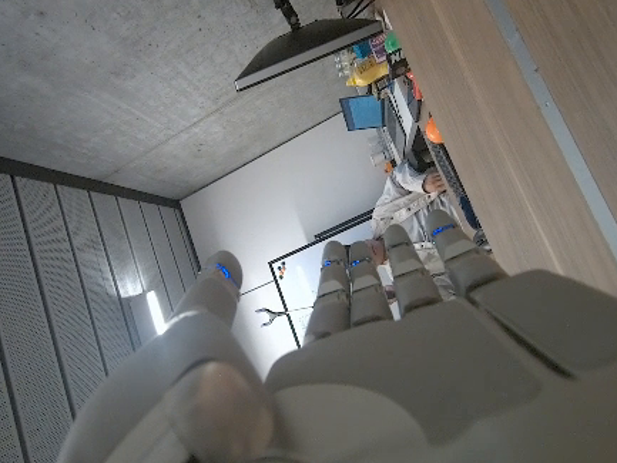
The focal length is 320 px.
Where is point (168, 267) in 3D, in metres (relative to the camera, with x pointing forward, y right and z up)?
(2.178, -0.994, -0.232)

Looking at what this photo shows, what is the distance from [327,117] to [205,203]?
116.9 cm

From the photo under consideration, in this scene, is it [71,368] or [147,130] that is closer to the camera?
[71,368]

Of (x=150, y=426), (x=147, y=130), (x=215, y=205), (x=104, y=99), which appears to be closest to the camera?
(x=150, y=426)

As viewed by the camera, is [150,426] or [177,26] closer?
[150,426]

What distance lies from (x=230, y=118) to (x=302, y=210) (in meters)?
0.868

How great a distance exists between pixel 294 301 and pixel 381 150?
1.195 m

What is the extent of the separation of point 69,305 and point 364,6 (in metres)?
1.627

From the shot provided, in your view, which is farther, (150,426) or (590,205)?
(590,205)

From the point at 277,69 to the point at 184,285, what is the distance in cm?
183.3

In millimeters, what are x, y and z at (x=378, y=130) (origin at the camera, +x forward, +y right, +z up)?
(2344, 498, 673)

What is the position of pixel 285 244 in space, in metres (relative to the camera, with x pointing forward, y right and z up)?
(2.484, -0.188, -0.094)

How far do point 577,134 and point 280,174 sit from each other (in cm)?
238.5

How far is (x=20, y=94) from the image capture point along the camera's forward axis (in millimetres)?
1156

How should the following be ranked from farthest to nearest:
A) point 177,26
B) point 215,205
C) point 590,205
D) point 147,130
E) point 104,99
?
point 215,205 > point 147,130 > point 104,99 > point 177,26 > point 590,205

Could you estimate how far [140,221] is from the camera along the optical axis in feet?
6.883

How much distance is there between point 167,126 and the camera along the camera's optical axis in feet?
5.612

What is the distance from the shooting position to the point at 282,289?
82.05 inches

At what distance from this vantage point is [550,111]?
0.822ft

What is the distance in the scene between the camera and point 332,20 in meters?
0.915

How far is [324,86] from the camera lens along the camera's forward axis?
2045 mm

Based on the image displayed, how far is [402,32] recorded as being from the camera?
1.622ft

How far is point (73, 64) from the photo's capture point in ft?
3.750
